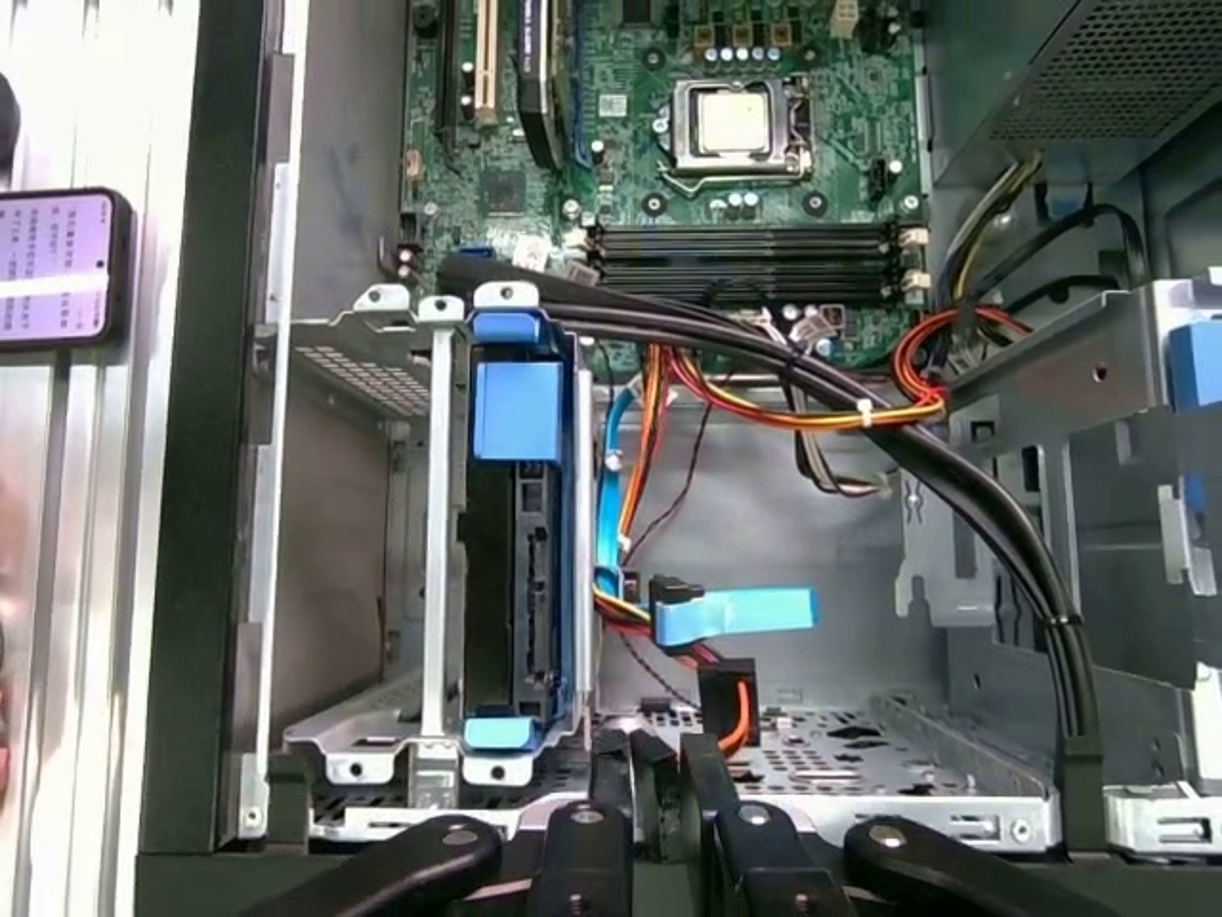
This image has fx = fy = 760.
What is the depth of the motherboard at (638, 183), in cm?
35.5
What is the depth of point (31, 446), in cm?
36.7
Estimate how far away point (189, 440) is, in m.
0.184
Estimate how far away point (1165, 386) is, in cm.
18.9
